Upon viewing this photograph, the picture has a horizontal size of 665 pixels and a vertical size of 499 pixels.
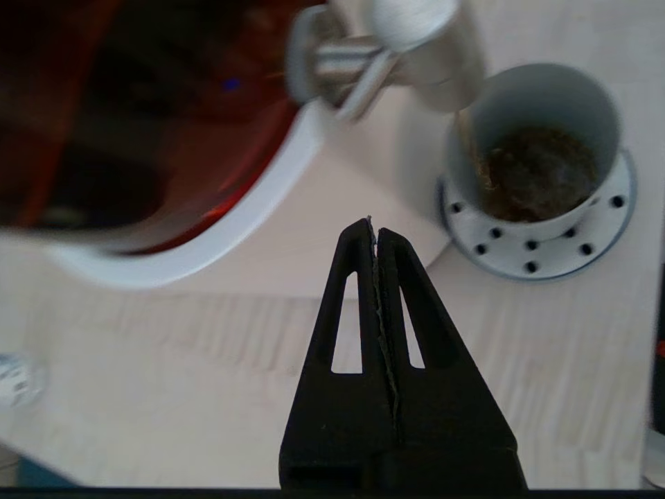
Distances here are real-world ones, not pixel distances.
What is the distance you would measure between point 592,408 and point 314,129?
28.7cm

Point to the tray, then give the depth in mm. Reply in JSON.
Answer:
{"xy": [536, 247], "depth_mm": 298}

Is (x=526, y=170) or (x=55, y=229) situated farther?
(x=526, y=170)

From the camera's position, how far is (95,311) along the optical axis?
0.563 meters

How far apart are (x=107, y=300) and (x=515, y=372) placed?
18.54 inches

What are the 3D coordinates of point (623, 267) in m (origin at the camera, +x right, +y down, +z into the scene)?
(0.203, 0.012, 0.314)

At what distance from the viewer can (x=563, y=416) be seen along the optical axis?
1.049 feet

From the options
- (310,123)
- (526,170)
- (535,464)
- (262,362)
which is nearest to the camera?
(310,123)

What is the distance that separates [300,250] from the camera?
204mm

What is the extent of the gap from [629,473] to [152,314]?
469 millimetres

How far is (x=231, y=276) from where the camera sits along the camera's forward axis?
0.196 m

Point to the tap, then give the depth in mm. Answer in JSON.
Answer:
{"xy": [418, 42], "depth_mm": 116}

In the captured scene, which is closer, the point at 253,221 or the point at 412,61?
the point at 412,61

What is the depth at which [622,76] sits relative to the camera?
0.332 m

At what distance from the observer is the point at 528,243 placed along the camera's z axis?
300 mm

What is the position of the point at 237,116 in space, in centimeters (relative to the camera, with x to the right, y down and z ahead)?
(-3.2, -4.5, 15.2)

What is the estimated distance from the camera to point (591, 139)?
23.1cm

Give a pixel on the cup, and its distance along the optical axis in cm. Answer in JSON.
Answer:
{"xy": [536, 138], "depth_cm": 25.8}

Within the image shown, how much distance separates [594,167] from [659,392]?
0.681m

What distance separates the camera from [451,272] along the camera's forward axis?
1.206ft
